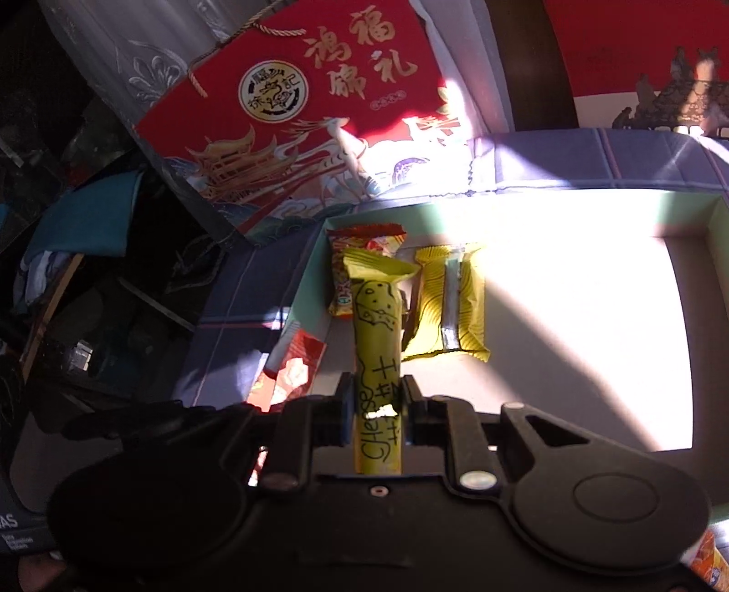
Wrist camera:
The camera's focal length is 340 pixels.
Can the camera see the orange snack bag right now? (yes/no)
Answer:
yes
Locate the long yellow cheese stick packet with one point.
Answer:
(378,337)
